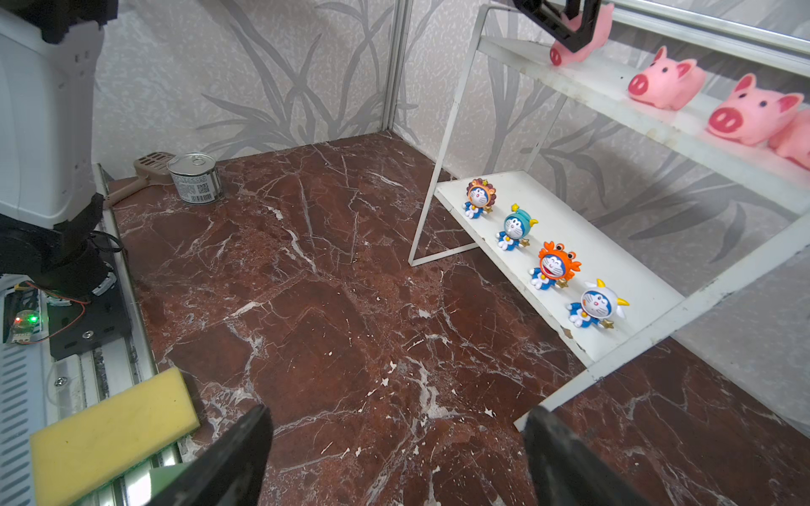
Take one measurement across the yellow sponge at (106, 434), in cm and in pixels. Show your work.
True size ≈ 7.1 cm
Edges: (93, 406), (124, 471)
Apparent size = sqrt((124 - 93)^2 + (471 - 406)^2) = 72 px
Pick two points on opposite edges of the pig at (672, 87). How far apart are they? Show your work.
True size ≈ 3.8 cm
Edges: (649, 66), (688, 101)
Apparent size = sqrt((688 - 649)^2 + (101 - 66)^2) = 52 px
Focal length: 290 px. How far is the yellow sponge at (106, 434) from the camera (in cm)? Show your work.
Depth = focal length * true size / apparent size = 290 * 7.1 / 72 = 28.6 cm
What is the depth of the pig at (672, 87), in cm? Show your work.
Depth = focal length * true size / apparent size = 290 * 3.8 / 52 = 21.2 cm
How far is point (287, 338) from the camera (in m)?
0.399
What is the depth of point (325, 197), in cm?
62.5
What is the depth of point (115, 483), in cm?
27.3
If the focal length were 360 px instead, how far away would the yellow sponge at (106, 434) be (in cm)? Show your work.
Depth = focal length * true size / apparent size = 360 * 7.1 / 72 = 35.5 cm
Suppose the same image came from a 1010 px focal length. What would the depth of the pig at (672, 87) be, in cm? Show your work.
Depth = focal length * true size / apparent size = 1010 * 3.8 / 52 = 73.8 cm
